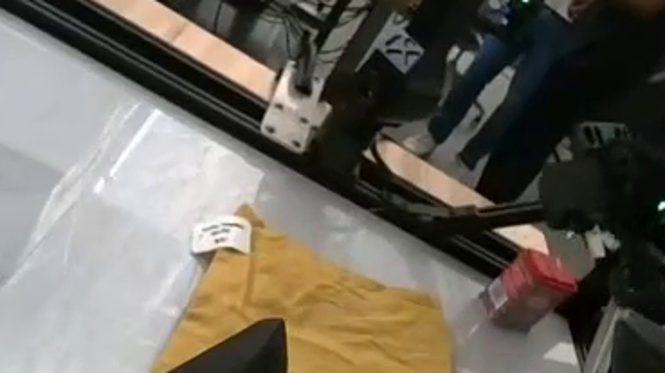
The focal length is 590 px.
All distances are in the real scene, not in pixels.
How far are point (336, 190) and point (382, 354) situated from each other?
215mm

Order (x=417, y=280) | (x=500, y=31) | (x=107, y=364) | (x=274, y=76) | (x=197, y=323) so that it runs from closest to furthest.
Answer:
(x=107, y=364)
(x=197, y=323)
(x=417, y=280)
(x=274, y=76)
(x=500, y=31)

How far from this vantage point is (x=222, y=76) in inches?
26.62

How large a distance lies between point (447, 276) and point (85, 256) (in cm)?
36.9

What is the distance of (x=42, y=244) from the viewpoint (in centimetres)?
41.5

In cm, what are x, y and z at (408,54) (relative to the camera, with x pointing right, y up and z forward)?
(7.2, 12.2, 55.6)

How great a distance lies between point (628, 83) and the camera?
184.5 cm

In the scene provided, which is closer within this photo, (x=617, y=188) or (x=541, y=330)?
(x=617, y=188)

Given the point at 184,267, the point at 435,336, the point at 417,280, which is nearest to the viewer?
the point at 184,267

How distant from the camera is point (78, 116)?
529 millimetres

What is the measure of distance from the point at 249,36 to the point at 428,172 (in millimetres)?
1675

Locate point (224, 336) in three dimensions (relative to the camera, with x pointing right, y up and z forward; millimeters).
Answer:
(-74, -104, 408)

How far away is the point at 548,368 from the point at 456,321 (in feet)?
0.418

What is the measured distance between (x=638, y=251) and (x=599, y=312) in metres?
0.266

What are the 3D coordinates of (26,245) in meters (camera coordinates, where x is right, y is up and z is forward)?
(-0.200, -0.040, 0.407)

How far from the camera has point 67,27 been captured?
1.965 ft

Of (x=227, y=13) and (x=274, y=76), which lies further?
(x=227, y=13)

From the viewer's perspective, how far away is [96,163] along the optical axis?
499 millimetres

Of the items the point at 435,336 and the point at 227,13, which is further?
the point at 227,13

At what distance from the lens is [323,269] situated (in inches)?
20.48

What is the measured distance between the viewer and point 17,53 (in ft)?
1.805

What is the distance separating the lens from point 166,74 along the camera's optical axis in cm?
62.5

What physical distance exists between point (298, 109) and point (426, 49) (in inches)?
7.79
